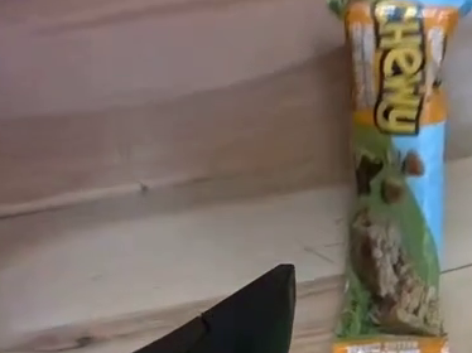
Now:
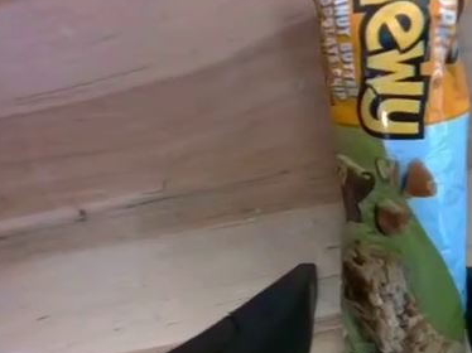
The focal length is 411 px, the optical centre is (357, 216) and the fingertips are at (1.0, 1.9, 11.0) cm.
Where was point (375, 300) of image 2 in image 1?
[377, 253]
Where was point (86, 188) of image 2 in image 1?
[148, 168]
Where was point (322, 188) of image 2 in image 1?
[334, 175]
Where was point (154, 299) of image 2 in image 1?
[194, 260]
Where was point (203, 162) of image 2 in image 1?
[242, 151]
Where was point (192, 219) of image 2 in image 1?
[230, 197]
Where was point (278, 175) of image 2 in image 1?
[300, 164]
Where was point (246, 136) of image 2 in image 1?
[278, 134]
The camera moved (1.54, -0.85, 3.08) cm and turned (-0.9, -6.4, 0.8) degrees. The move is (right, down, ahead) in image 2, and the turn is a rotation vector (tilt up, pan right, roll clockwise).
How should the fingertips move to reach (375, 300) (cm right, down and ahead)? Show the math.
Match in image 1: (377, 253)
Lens distortion: small
Without the rotation = (377, 253) rotated by (0.9, 6.4, -0.8) degrees = (424, 246)
Disparity in y = 246 - 300 = -54 px
Pixels from centre = 246 - 216 = 30 px
Depth = (focal length * move down - pixels from centre * move ahead) / disparity = (411 * (-0.85) - 30 * 3.08) / (-54) = (-349.35 - 92.4) / (-54) = -441.75 / (-54) = 8.2 cm
Right of the camera = (x - centre x) * depth / focal length = (375 - 357) * 8.2 / 411 = 0.4 cm
Down from the camera = (y - centre y) * depth / focal length = (300 - 216) * 8.2 / 411 = 1.7 cm
From the fingertips = (right, down, depth) - fingertips = (0.4, 1.7, 8.2) - (1.0, 1.9, 11.0) = (-0.6, -0.2, -2.8) cm
Would the fingertips close on that exact spot? maybe
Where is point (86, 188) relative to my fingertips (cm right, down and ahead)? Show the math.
Match in image 1: (148, 168)
Lens distortion: small
Without the rotation = (148, 168) rotated by (0.9, 6.4, -0.8) degrees = (202, 166)
Disparity in x = 202 - 86 = 116 px
Pixels from centre = 202 - 357 = -155 px
Depth = (focal length * move right - pixels from centre * move ahead) / disparity = (411 * 1.54 - (-155) * 3.08) / 116 = (632.94 - (-477.4)) / 116 = 1110.34 / 116 = 9.6 cm
Right of the camera = (x - centre x) * depth / focal length = (86 - 357) * 9.6 / 411 = -6.3 cm
Down from the camera = (y - centre y) * depth / focal length = (188 - 216) * 9.6 / 411 = -0.7 cm
From the fingertips = (right, down, depth) - fingertips = (-6.3, -0.7, 9.6) - (1.0, 1.9, 11.0) = (-7.3, -2.6, -1.4) cm
Would the fingertips close on that exact spot? no
